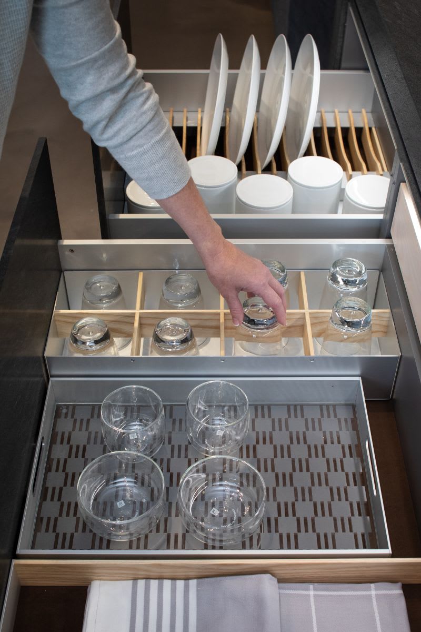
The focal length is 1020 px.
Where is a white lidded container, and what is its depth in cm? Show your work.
Position in the image: (315, 184)
Opposite edges: (310, 156), (320, 212)
Size in pixels = √((320 - 310)² + (212 - 156)²) = 57 px
Physical size ≈ 8.8 cm
Depth = focal length · physical size / size in pixels = 1020 · 8.8 / 57 = 157.5 cm
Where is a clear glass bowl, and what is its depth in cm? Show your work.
Position in the image: (121, 495)
Opposite edges: (92, 530), (151, 459)
Size in pixels = √((151 - 92)² + (530 - 459)²) = 92 px
Physical size ≈ 11.2 cm
Depth = focal length · physical size / size in pixels = 1020 · 11.2 / 92 = 124.2 cm
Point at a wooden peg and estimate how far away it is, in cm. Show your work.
Position in the image: (341, 147)
Opposite edges: (334, 110), (348, 179)
Size in pixels = √((348 - 334)² + (179 - 110)²) = 70 px
Physical size ≈ 12.0 cm
Depth = focal length · physical size / size in pixels = 1020 · 12.0 / 70 = 174.9 cm
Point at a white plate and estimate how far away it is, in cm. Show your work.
Position in the image: (274, 100)
Opposite edges: (262, 168), (282, 35)
Size in pixels = √((282 - 262)² + (168 - 35)²) = 134 px
Physical size ≈ 23.2 cm
Depth = focal length · physical size / size in pixels = 1020 · 23.2 / 134 = 176.6 cm
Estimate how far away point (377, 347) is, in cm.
139.7
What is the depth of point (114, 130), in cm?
115.6
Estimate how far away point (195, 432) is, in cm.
127.3
